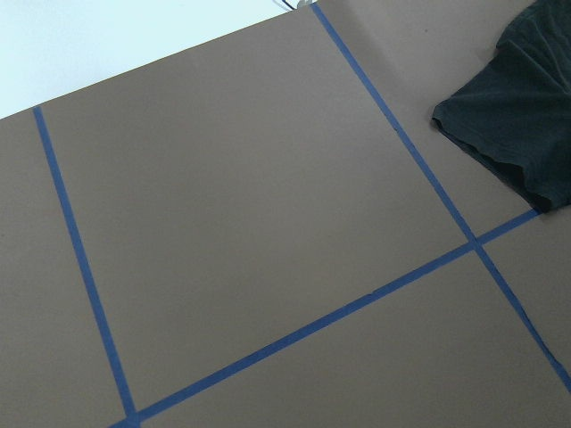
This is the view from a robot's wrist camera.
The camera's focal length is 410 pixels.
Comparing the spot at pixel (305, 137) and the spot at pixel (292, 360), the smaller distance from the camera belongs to the spot at pixel (292, 360).
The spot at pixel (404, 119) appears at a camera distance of fifty-three centimetres.
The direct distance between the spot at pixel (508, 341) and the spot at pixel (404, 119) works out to twenty-eight centimetres.
